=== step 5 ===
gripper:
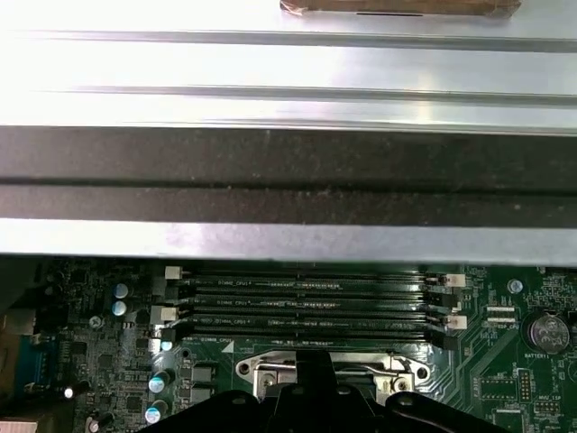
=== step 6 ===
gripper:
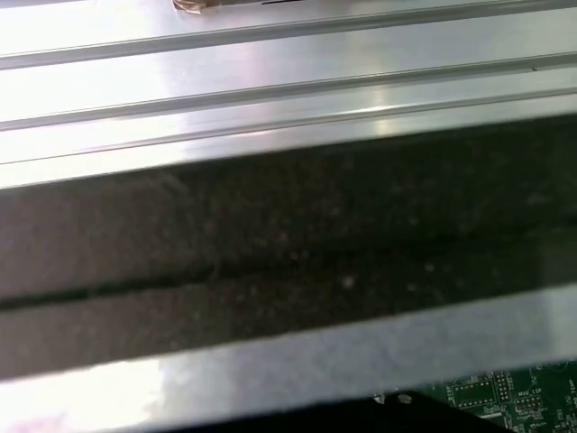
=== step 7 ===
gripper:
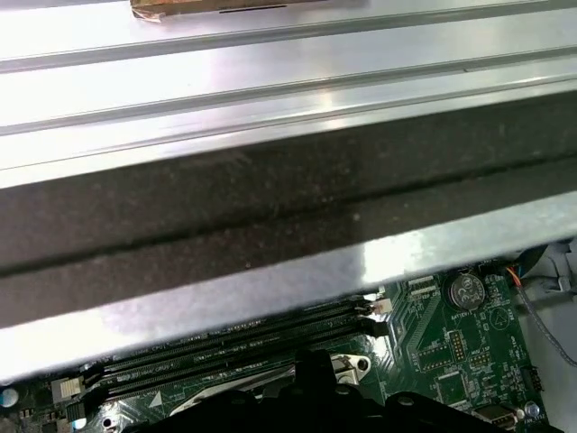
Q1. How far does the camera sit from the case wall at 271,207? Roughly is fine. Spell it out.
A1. Four centimetres

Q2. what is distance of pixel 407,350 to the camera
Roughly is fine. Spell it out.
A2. Nineteen centimetres

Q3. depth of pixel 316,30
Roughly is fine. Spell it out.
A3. Twenty-one centimetres

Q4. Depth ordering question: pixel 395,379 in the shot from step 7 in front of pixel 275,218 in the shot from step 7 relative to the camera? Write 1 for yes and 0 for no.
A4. 0

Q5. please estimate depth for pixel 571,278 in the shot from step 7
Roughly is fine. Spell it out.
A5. Twenty-three centimetres

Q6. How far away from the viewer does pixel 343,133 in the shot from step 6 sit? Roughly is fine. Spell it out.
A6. Twenty-one centimetres

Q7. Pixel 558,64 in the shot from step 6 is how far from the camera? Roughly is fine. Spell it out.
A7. Twenty-one centimetres

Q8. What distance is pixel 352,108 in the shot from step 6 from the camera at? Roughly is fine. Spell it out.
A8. Twenty-one centimetres

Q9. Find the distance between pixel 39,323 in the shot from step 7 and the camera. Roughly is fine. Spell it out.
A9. Three centimetres

